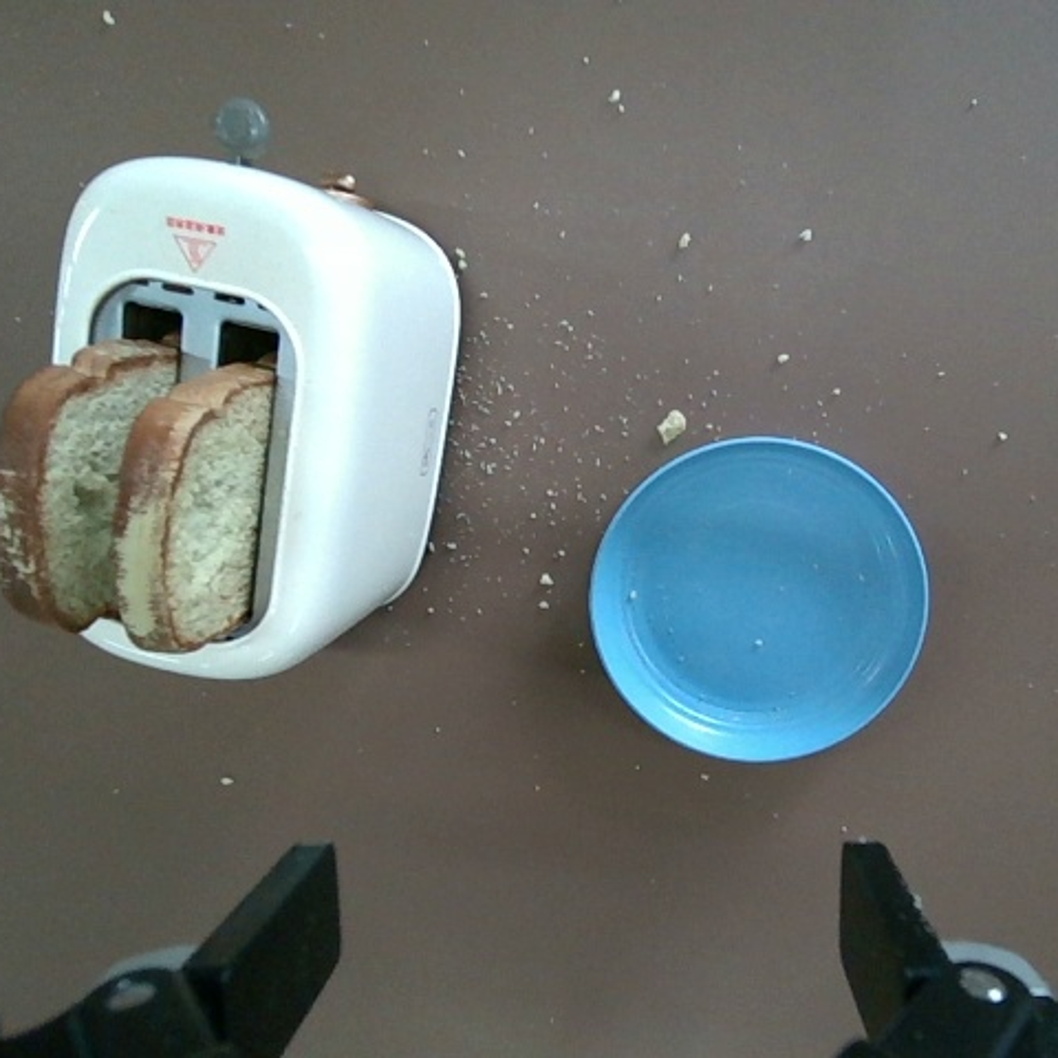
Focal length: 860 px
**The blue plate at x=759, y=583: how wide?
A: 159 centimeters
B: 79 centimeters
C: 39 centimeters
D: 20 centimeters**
D

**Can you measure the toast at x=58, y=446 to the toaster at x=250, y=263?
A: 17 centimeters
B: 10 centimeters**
B

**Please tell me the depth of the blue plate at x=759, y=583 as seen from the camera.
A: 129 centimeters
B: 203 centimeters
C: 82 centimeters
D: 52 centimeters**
D

